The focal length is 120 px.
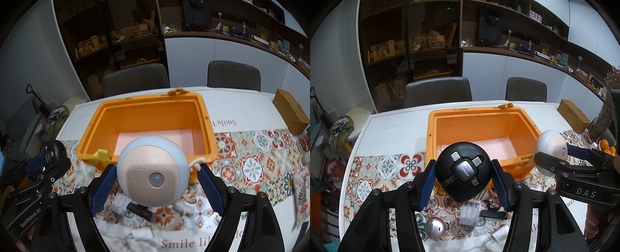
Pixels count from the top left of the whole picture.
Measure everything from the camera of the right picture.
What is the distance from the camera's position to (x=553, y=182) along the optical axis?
0.314 meters

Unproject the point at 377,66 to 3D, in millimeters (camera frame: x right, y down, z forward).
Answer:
(-848, -647, 810)

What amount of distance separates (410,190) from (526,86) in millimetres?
820

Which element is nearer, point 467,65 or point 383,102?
point 467,65

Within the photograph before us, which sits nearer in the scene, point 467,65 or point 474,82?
point 467,65

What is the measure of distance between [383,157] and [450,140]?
0.267 meters

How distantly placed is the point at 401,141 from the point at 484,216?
1.293 feet

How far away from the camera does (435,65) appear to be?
1.133 metres

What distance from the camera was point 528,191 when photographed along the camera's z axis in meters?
0.064

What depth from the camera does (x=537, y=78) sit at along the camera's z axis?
3.509ft

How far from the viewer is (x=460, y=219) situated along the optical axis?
0.785ft

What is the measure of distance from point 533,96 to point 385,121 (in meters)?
0.929

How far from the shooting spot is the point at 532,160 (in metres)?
0.217

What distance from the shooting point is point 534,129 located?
29.5 centimetres

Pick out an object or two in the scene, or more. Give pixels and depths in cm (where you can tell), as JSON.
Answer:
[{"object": "open orange box", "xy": [480, 118], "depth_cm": 35.4}, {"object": "clear battery case", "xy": [469, 214]}, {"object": "black round cable organiser", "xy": [464, 171]}, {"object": "silver ball", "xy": [435, 226], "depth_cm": 21.1}]

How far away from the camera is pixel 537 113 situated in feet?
2.006

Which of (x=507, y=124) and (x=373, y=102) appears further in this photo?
(x=373, y=102)

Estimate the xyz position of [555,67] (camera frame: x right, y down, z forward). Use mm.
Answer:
(1183, -826, 1013)
